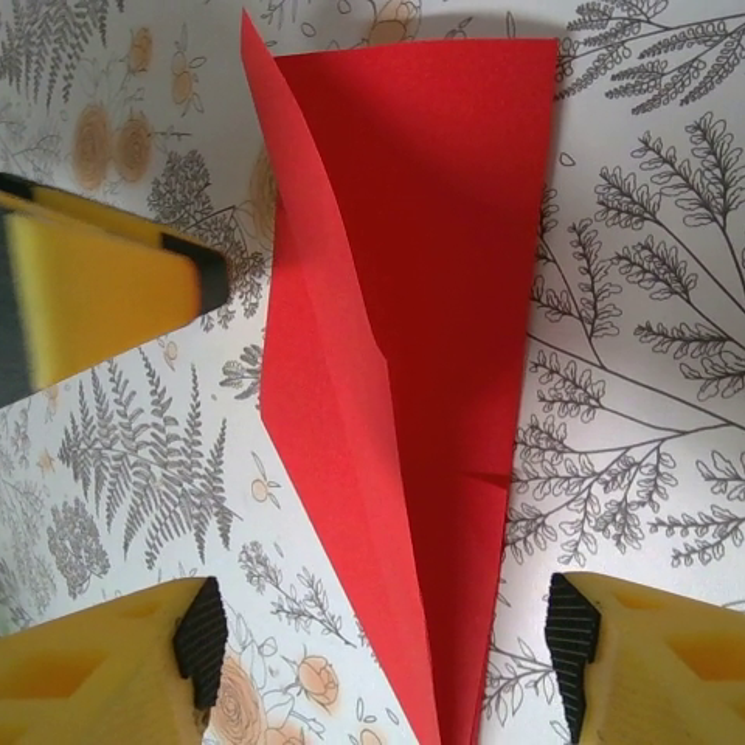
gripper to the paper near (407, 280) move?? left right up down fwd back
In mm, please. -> 6 mm right, 28 mm up and 77 mm forward to reach the paper near (407, 280).
